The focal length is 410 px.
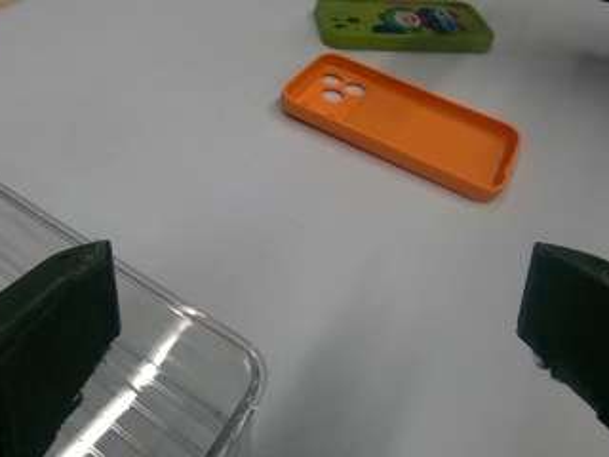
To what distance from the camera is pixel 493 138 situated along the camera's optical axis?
29.0 centimetres

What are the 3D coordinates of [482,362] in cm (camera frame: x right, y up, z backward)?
(7.9, -6.0, -18.8)

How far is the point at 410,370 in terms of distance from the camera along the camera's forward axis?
18.1 cm

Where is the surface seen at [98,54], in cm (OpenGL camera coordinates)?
(-15.8, 13.3, -30.4)

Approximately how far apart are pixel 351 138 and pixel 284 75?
8.8 centimetres

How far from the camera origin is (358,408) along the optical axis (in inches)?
6.62

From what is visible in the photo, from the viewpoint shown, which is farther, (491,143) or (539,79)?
(539,79)

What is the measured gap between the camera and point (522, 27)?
0.419m

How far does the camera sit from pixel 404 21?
1.199 ft

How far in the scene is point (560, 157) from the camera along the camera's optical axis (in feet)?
0.957

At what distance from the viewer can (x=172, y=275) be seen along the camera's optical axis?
0.638 feet

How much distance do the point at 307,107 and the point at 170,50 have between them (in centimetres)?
13.2

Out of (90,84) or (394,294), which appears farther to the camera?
(90,84)

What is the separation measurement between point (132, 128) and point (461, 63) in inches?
10.82

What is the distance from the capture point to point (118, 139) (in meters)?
0.248

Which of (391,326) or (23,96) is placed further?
(23,96)

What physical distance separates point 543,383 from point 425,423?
6.0 centimetres

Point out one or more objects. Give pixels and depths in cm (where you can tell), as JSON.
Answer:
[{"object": "clear plastic tray", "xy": [164, 362]}, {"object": "orange phone case", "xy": [410, 122], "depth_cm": 29.2}, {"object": "green phone case", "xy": [402, 23], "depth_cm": 36.3}]
